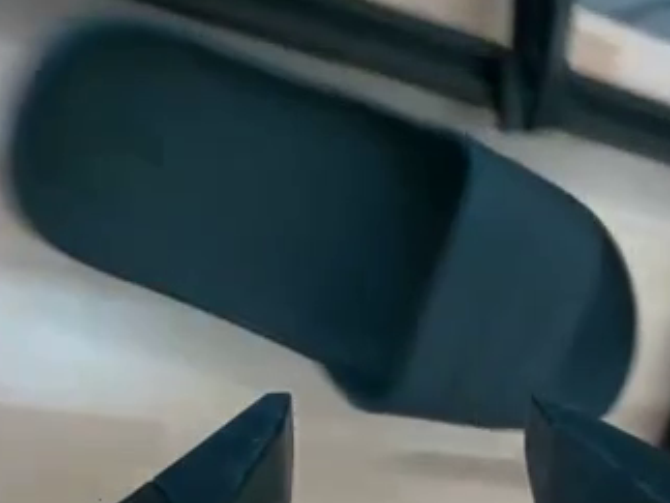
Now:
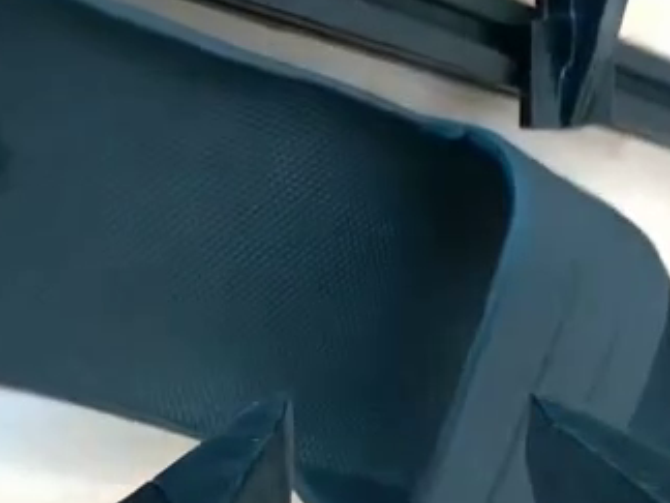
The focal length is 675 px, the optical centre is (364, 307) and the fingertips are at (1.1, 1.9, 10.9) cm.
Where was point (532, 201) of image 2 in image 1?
[488, 183]
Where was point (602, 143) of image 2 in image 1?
[567, 145]
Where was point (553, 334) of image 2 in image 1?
[502, 278]
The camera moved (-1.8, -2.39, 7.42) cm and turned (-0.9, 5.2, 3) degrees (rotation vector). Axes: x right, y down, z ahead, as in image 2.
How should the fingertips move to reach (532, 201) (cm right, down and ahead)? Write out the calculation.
In image 1: (488, 183)
Lens distortion: small
Without the rotation = (488, 183) rotated by (0.9, -5.2, -3) degrees = (419, 169)
Parallax in x = 419 − 532 = -113 px
Pixels from centre = 419 − 364 = 55 px
Depth = (focal length × move right − pixels from centre × move ahead) ÷ parallax = (675 × (-1.8) − 55 × 7.42) ÷ (-113) = (-1215 − 408.1) ÷ (-113) = -1623.1 ÷ (-113) = 14.4 cm
Right of the camera = (x − centre x) × depth ÷ focal length = (532 − 364) × 14.4 ÷ 675 = 3.6 cm
Down from the camera = (y − centre y) × depth ÷ focal length = (201 − 307) × 14.4 ÷ 675 = -2.3 cm
From the fingertips = (right, down, depth) − fingertips = (3.6, -2.3, 14.4) − (1.1, 1.9, 10.9) = (2.5, -4.2, 3.5) cm
Between the fingers? no
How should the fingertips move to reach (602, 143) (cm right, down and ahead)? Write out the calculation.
In image 1: (567, 145)
Lens distortion: small
Without the rotation = (567, 145) rotated by (0.9, -5.2, -3) degrees = (494, 129)
Parallax in x = 494 − 602 = -108 px
Pixels from centre = 494 − 364 = 130 px
Depth = (focal length × move right − pixels from centre × move ahead) ÷ parallax = (675 × (-1.8) − 130 × 7.42) ÷ (-108) = (-1215 − 964.6) ÷ (-108) = -2179.6 ÷ (-108) = 20.2 cm
Right of the camera = (x − centre x) × depth ÷ focal length = (602 − 364) × 20.2 ÷ 675 = 7.1 cm
Down from the camera = (y − centre y) × depth ÷ focal length = (143 − 307) × 20.2 ÷ 675 = -4.9 cm
From the fingertips = (right, down, depth) − fingertips = (7.1, -4.9, 20.2) − (1.1, 1.9, 10.9) = (6.0, -6.8, 9.3) cm
Between the fingers? no
